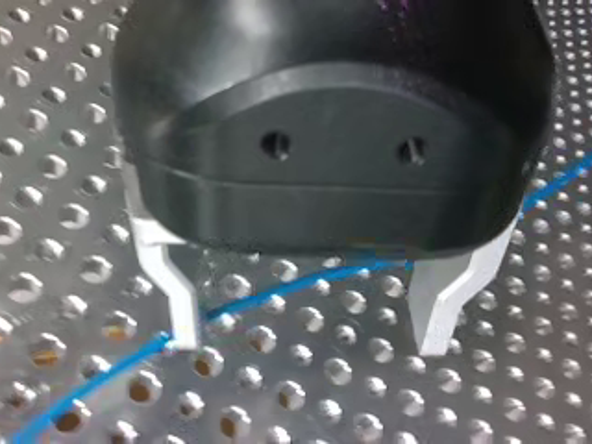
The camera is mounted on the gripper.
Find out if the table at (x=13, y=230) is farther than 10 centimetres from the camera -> Yes
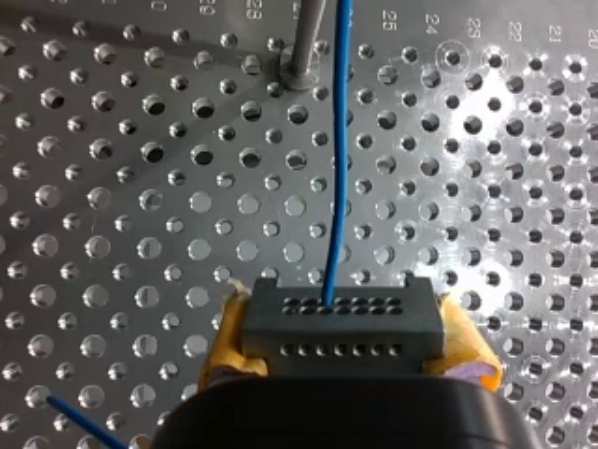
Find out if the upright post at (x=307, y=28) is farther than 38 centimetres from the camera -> No
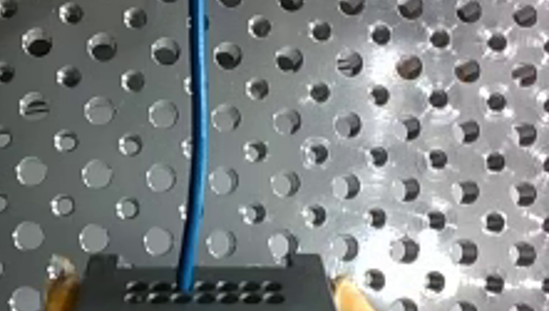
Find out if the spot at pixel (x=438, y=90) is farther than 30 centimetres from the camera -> No
